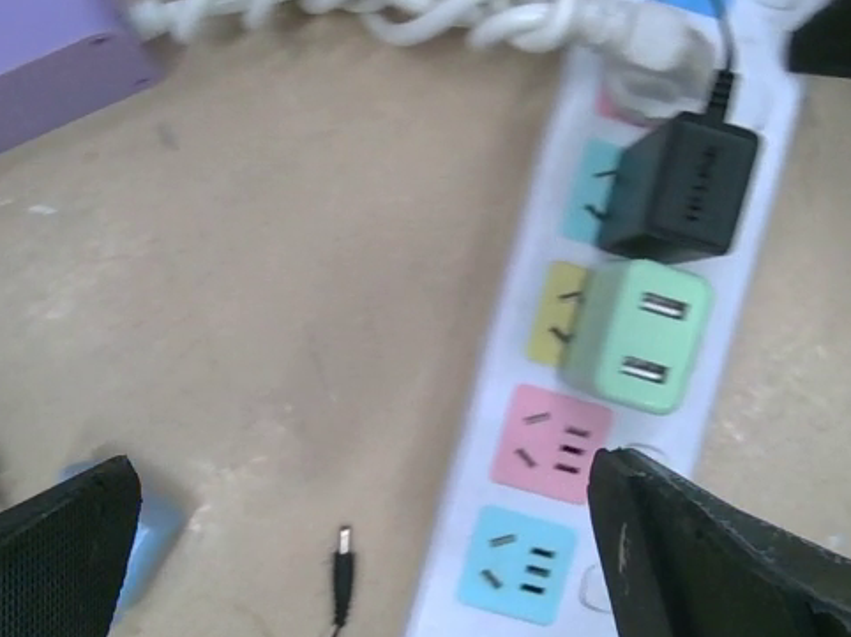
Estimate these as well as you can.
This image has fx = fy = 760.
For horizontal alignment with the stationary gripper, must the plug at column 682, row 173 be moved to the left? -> Yes.
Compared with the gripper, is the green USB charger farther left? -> No.
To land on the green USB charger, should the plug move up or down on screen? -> Down.
